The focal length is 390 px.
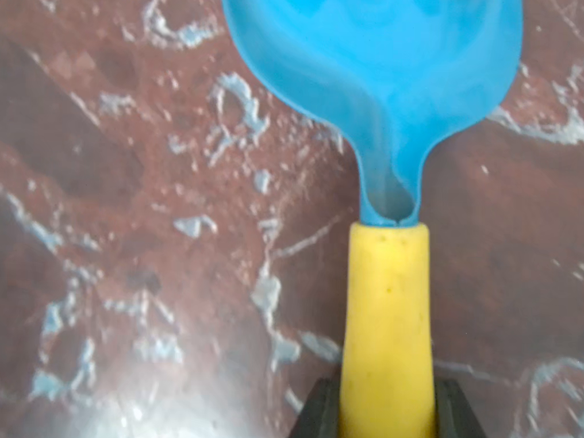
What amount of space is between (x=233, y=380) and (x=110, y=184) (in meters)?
0.055

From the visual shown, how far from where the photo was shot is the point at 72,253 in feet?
0.366

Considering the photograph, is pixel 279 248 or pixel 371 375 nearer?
pixel 371 375

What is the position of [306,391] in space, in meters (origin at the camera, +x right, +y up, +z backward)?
(0.005, -0.041, -0.107)

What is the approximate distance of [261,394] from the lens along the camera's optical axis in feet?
0.356

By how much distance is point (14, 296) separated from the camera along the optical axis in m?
0.114

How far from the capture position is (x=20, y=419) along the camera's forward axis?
117mm

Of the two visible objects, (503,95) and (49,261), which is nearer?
(503,95)

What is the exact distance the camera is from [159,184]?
10.7 cm

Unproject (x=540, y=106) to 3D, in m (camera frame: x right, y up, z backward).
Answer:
(0.068, 0.028, -0.091)

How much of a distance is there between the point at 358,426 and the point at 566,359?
6.3 cm

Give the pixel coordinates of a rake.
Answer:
[372,36]

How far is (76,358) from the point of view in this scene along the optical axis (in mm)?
114

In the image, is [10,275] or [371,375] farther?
[10,275]

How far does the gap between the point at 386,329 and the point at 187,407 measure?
0.192 ft

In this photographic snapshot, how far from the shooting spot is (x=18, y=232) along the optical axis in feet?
0.370

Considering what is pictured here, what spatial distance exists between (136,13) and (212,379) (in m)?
0.088

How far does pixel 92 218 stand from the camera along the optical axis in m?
0.110
